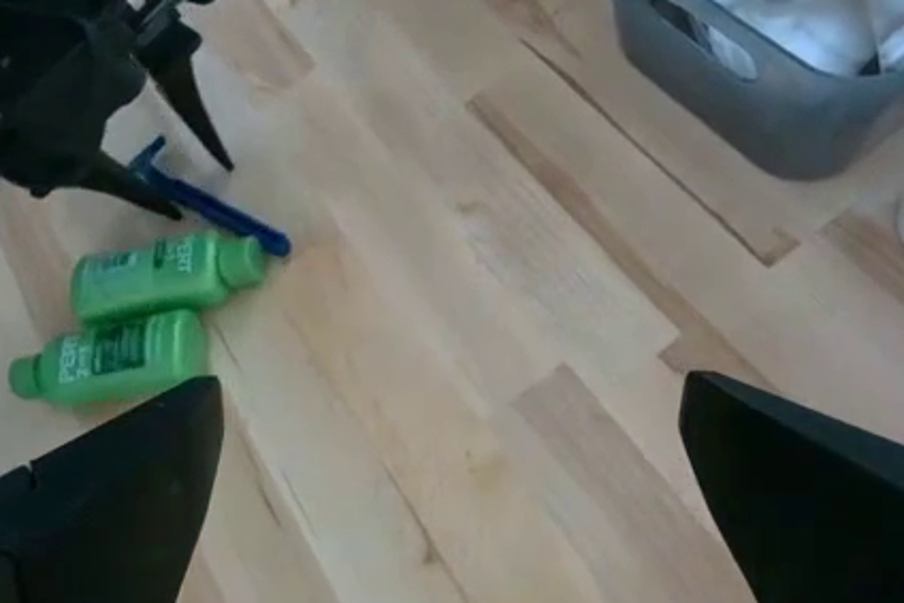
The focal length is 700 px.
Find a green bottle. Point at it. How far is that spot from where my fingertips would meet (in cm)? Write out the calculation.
Where the fingertips would meet: at (468, 414), depth: about 10.9 cm
Green bottle: at (122, 361), depth: about 32.3 cm
Ahead = object depth - fingertip depth = 32.3 - 10.9 = 21.4 cm
Right of the fingertips: about -14.0 cm
Down from the fingertips: about 1.2 cm
Total distance = sqrt(ahead^2 + right^2 + down^2) = sqrt(21.4^2 + (-14.0)^2 + 1.2^2) = 25.6 cm
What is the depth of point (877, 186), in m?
0.280
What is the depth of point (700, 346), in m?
0.278
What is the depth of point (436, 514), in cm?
28.4
